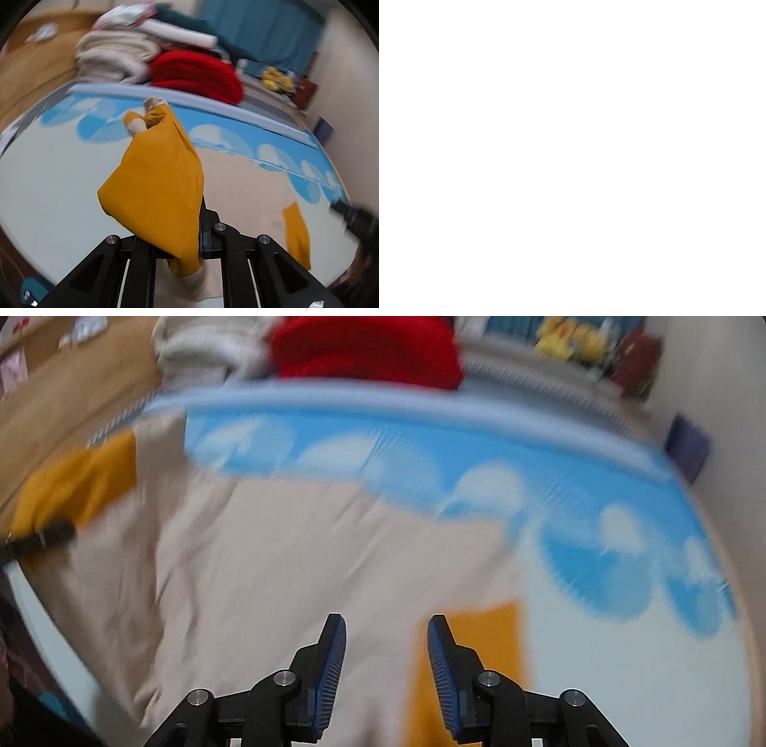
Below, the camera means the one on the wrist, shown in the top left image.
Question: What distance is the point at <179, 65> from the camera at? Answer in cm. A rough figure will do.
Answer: I'd estimate 65 cm.

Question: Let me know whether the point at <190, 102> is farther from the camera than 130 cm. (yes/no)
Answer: no

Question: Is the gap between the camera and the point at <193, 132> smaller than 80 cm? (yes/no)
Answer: yes

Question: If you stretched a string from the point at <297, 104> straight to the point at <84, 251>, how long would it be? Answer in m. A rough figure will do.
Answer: Straight line: 1.79 m.

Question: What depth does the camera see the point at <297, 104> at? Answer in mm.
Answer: Its depth is about 1105 mm.

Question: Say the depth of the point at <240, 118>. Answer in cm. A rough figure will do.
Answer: It's roughly 73 cm from the lens.

